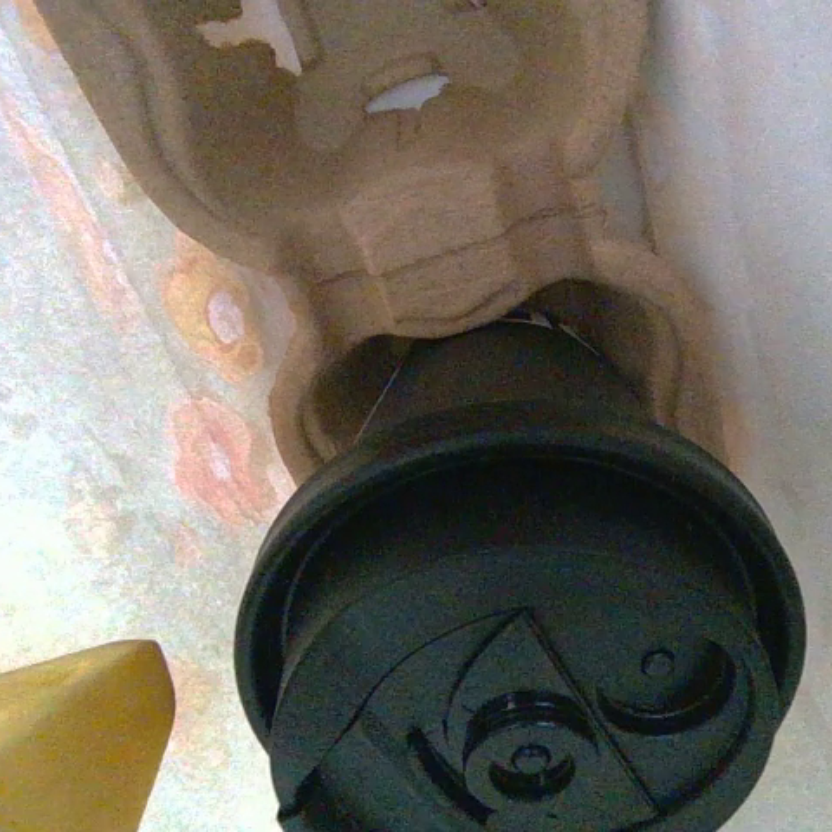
**How far the fingers are from the coffee cup at pixel <517, 633>?**
0.4 inches

